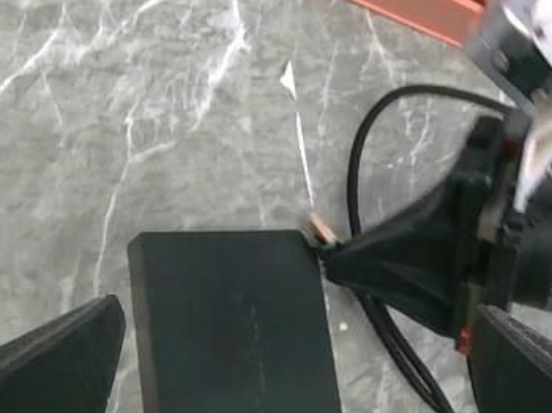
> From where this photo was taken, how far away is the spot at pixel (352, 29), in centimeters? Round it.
~45 cm
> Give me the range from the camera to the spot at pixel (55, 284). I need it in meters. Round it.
~0.30 m
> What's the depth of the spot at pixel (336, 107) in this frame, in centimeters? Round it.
~42 cm
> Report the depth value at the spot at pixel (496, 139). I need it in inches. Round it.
~10 in
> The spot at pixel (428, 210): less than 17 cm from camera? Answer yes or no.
no
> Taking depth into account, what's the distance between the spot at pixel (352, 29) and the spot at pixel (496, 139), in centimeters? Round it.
~22 cm
